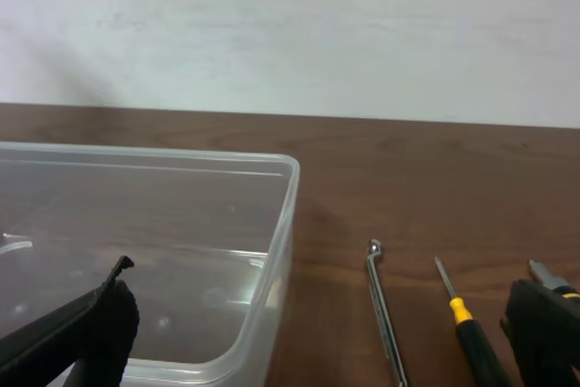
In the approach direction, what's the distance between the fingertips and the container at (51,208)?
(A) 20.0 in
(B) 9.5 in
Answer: B
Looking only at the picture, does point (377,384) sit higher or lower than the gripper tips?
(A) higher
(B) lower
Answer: B
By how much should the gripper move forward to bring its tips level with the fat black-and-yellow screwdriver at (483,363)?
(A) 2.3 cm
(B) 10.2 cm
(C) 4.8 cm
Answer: B
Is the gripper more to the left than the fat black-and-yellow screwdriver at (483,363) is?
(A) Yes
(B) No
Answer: A
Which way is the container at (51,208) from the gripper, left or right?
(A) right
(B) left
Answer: B
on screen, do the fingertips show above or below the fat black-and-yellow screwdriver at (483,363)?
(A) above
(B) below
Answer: A
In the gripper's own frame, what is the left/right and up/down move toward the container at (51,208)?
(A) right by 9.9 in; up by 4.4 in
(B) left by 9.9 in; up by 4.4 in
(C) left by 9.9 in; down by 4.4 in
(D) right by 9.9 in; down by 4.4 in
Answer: C
